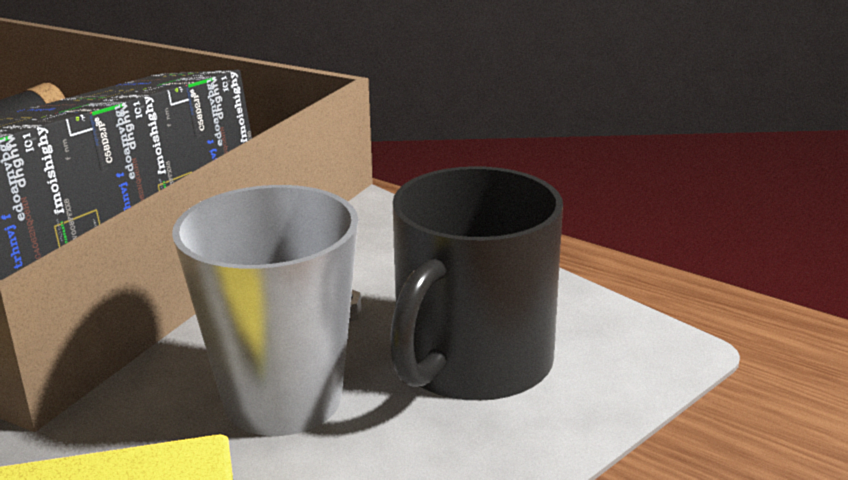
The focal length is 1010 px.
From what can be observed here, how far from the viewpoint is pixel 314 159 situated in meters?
0.619

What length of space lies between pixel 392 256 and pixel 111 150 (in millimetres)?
169

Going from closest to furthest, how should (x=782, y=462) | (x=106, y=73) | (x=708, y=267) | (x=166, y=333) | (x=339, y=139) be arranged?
(x=782, y=462)
(x=166, y=333)
(x=339, y=139)
(x=106, y=73)
(x=708, y=267)

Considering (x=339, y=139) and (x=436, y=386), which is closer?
(x=436, y=386)

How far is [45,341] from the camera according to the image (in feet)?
1.480

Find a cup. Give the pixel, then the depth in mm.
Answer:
[272,307], 411 mm

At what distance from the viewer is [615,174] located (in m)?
2.777

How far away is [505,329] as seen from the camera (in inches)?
18.01

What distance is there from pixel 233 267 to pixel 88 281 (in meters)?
0.105

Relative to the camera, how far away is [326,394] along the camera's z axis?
453 millimetres

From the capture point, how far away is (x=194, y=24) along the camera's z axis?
2829mm

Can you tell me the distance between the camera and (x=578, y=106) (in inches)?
117.29

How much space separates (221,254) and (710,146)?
8.729 ft

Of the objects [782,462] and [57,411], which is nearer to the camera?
[782,462]

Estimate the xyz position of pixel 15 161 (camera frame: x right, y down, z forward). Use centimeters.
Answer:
(-19.7, -3.8, 48.7)

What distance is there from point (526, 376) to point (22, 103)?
435 mm

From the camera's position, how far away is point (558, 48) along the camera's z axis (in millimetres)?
2895

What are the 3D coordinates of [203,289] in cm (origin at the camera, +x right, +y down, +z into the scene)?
(-9.0, 2.0, 41.5)
